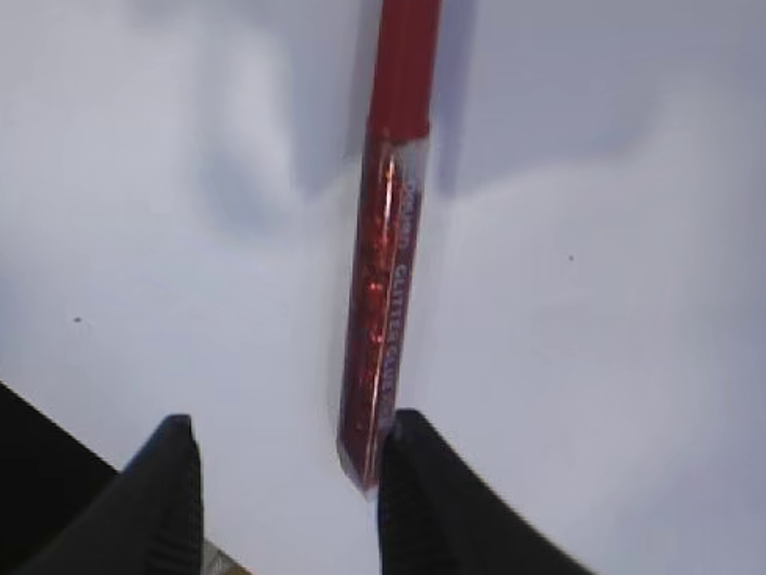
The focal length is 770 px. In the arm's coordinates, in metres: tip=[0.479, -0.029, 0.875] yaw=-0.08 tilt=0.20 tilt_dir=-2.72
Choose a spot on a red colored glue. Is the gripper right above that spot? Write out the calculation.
Red colored glue: pixel (384, 238)
Spot straight below the gripper: (337, 211)
Error right in the image ~ 0.013 m
Error up in the image ~ 0.000 m
Image right, in the arm's axes = (cos(yaw), sin(yaw)) = (cos(-0.08), sin(-0.08)) = (0.997, -0.080)
Image up, in the arm's axes = (-sin(yaw), cos(yaw)) = (0.080, 0.997)
Move = error right * image right + error up * image up = 0.013 * (0.997, -0.080) + 0.000 * (0.080, 0.997) = (0.013, -0.001) m
New position = tip + move = (0.479, -0.029) + (0.013, -0.001) = (0.492, -0.030) m
Length of the move = sqrt(0.013**2 + (-0.001)**2) = 0.013 m
Lined up (within 0.02 m)? 0.013 < 0.02, so yes
